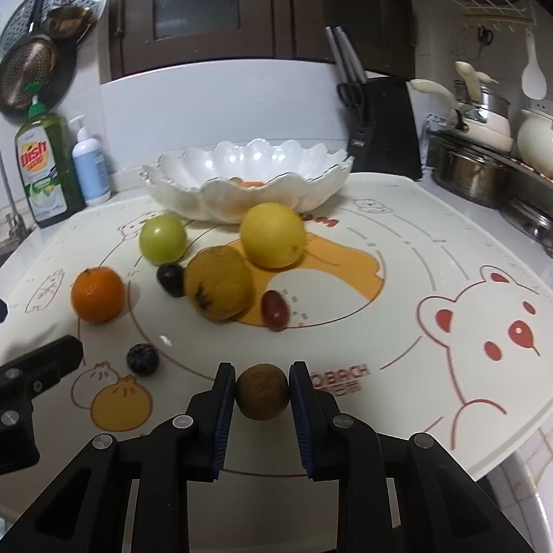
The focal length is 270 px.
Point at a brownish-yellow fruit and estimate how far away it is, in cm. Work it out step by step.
Location: (261, 386)
Edges: (262, 363), (262, 420)
Apparent size = 420 - 363 = 57 px
Actual size ~ 2.5 cm
Distance = focal length * actual size / apparent size = 270 * 2.5 / 57 = 11.8 cm
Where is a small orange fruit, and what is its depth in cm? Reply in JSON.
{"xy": [97, 289], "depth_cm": 17.3}
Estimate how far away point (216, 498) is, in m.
0.099
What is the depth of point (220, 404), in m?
0.087
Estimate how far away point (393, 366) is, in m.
0.152
